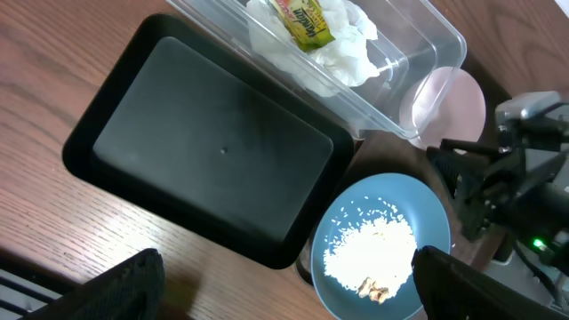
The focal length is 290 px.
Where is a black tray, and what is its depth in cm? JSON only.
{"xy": [213, 152], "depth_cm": 35.0}
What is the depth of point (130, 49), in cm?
29.3
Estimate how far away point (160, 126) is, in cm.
33.2
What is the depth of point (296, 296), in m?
0.391
